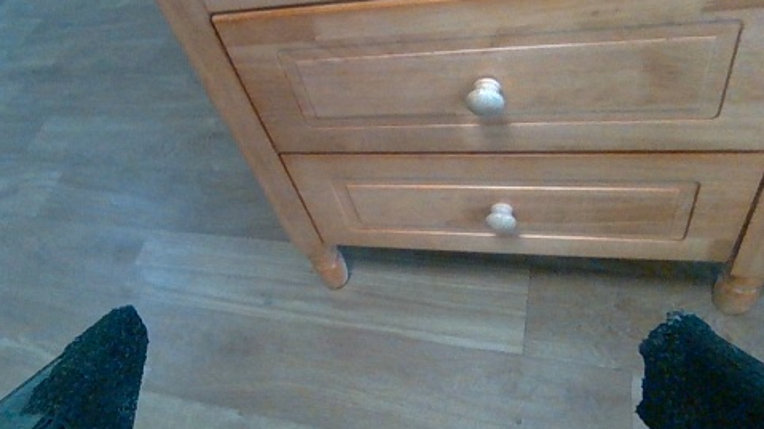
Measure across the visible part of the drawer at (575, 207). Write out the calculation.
Real size ≈ 37.2 cm
Edges: (307, 207), (750, 207)
Size in pixels = 750 - 307 = 443 px
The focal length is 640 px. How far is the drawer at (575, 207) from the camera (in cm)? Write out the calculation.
Depth = focal length * real size / size in pixels = 640 * 37.2 / 443 = 53.7 cm
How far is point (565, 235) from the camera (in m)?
0.567
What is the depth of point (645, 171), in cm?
47.6
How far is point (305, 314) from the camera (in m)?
0.756
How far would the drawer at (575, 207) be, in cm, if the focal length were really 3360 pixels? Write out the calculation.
Depth = focal length * real size / size in pixels = 3360 * 37.2 / 443 = 282.1 cm
